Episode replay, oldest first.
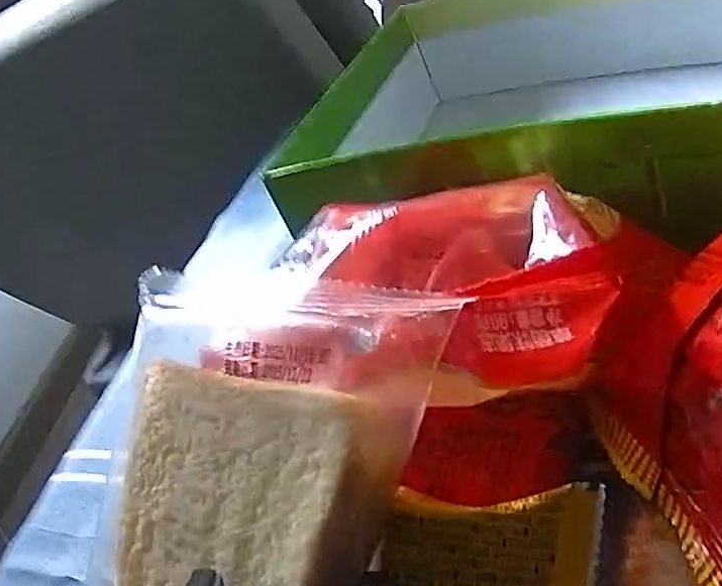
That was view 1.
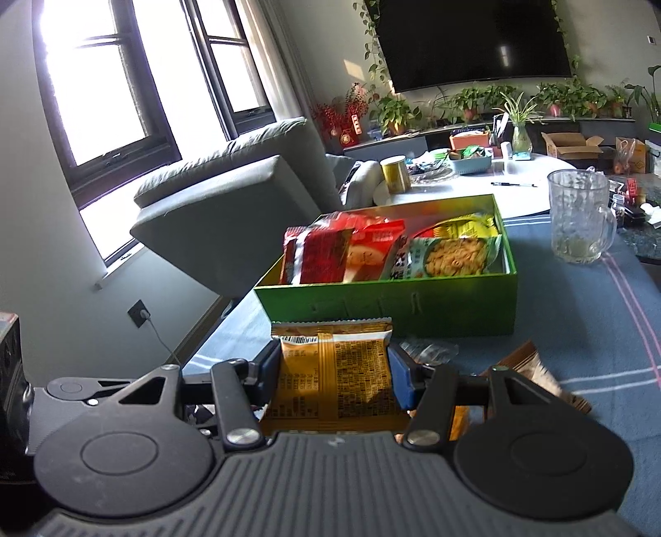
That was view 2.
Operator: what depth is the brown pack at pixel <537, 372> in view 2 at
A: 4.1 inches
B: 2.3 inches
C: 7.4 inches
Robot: C
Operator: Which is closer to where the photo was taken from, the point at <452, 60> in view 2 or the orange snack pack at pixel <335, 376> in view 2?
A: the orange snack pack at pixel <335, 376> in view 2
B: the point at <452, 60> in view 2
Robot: A
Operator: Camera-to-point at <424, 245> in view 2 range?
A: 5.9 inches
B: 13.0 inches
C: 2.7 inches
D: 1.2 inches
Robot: B
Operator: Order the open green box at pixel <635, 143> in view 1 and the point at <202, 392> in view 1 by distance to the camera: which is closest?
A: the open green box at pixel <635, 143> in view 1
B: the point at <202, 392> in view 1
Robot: B
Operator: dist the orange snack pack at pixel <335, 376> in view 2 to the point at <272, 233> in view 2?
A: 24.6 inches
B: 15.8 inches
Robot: A
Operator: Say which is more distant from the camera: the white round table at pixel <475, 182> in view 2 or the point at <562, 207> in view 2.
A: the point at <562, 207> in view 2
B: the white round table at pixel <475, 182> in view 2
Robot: B
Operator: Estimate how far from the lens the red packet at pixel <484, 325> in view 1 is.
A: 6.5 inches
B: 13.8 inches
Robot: A
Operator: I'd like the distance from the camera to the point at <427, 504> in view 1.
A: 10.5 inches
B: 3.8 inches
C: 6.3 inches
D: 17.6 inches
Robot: C
